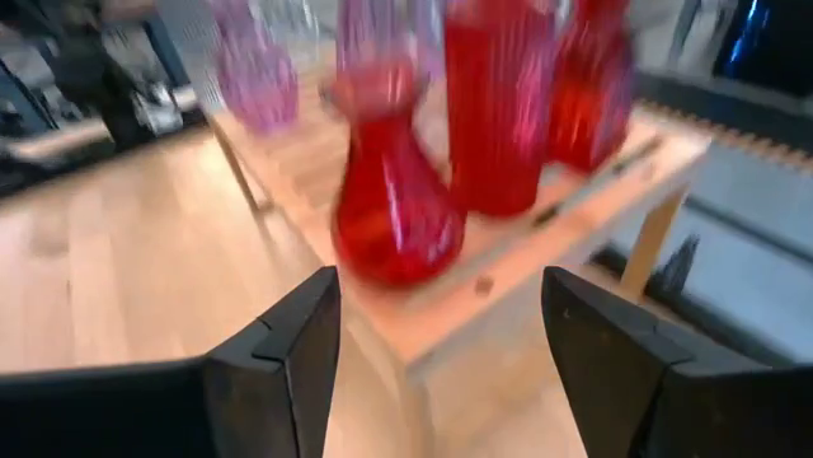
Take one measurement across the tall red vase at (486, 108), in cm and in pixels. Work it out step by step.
Physical size ≈ 5.0 cm
Opposite edges: (449, 108), (548, 108)
Size in the image = 548 - 449 = 99 px
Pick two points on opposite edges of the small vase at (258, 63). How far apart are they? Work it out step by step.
Physical size ≈ 5.7 cm
Opposite edges: (218, 69), (290, 60)
Size in the image = √((290 - 218)² + (69 - 60)²) = 73 px
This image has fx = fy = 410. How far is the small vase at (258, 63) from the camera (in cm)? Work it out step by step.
Depth = focal length · physical size / size in the image = 410 · 5.7 / 73 = 32.0 cm
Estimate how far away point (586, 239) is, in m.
0.23
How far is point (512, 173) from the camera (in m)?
0.22
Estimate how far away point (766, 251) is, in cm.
144.6
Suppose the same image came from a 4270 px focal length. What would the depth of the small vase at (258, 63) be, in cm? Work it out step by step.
Depth = focal length · physical size / size in the image = 4270 · 5.7 / 73 = 333.4 cm
